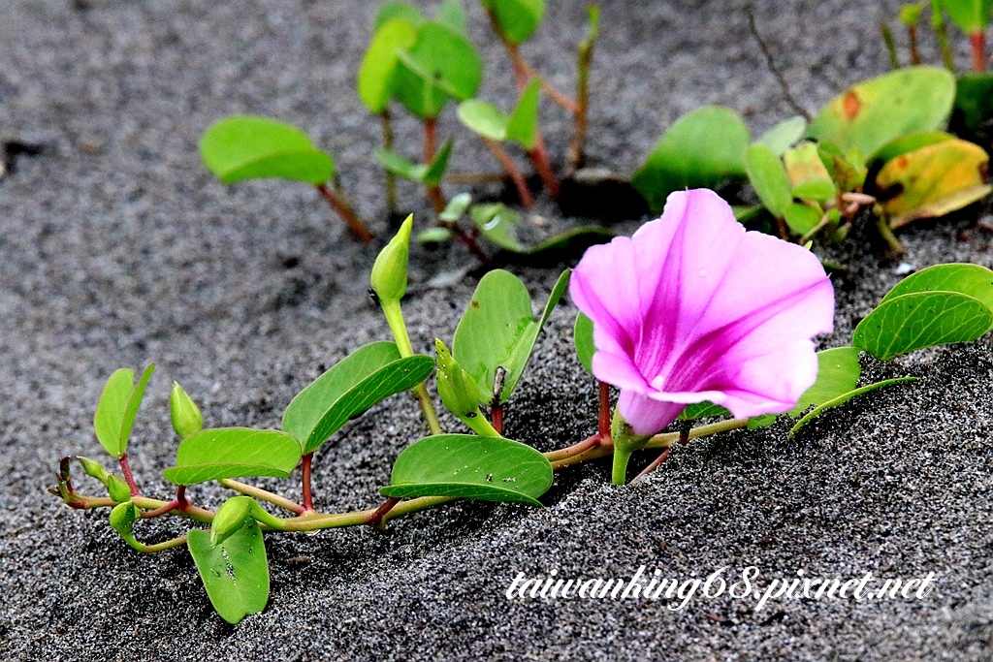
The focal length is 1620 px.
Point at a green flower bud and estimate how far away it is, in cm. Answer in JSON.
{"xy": [460, 392], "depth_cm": 36.5}
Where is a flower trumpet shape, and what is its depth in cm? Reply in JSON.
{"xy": [703, 314], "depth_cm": 35.0}
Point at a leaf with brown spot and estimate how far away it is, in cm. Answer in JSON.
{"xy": [885, 110], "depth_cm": 47.3}
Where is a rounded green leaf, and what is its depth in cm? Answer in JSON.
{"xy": [470, 470], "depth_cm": 36.7}
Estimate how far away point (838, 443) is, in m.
0.37
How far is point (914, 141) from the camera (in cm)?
45.5
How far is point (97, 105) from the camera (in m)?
0.62
